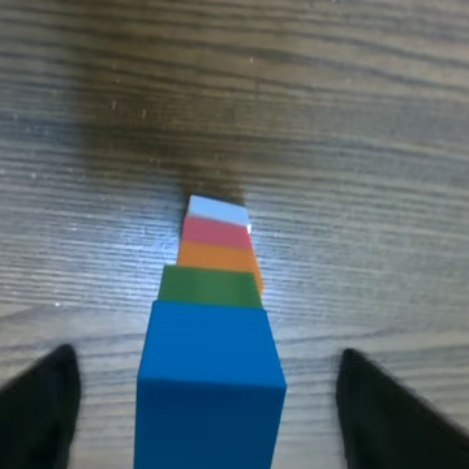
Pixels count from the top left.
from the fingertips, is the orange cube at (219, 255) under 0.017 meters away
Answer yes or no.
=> No.
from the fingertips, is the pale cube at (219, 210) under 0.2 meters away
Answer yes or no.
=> Yes.
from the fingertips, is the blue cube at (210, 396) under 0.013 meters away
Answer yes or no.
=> No.
